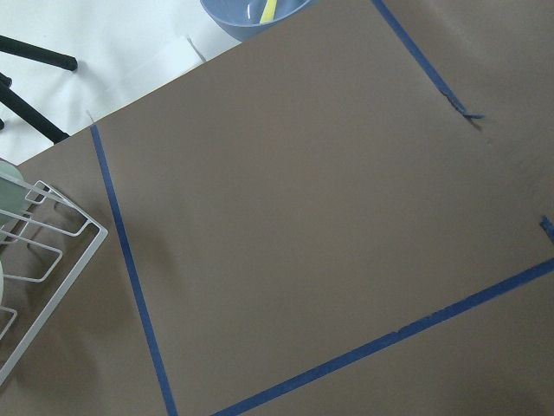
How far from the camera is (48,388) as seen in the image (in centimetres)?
44.1

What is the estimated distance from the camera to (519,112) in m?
0.399

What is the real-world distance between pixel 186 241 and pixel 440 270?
0.265 meters

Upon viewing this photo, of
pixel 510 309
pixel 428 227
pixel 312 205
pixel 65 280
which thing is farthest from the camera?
pixel 65 280

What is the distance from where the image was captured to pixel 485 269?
0.366 meters

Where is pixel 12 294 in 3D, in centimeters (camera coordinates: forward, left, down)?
(48.5, 32.1, 10.2)

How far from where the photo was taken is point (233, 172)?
461 mm

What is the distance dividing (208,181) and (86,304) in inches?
7.73

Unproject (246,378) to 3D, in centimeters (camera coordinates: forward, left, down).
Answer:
(39.1, 3.0, 16.3)

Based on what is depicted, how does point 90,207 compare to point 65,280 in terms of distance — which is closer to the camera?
point 65,280

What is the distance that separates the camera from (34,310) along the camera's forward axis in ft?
1.550

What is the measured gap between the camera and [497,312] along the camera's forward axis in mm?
353

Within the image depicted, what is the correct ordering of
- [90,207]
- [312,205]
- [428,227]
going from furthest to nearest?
[90,207], [312,205], [428,227]

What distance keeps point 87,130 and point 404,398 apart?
488 millimetres

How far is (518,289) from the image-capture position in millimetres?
354

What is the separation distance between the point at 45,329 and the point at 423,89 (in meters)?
0.502

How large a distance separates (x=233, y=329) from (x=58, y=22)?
713mm

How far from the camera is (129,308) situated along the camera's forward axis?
44.4cm

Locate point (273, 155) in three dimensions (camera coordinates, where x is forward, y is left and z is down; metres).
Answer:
(0.455, 0.004, -0.062)

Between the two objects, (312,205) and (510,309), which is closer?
(510,309)

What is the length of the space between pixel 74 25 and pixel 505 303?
2.732 ft

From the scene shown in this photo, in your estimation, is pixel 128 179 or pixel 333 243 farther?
pixel 128 179

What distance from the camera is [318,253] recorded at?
409 mm
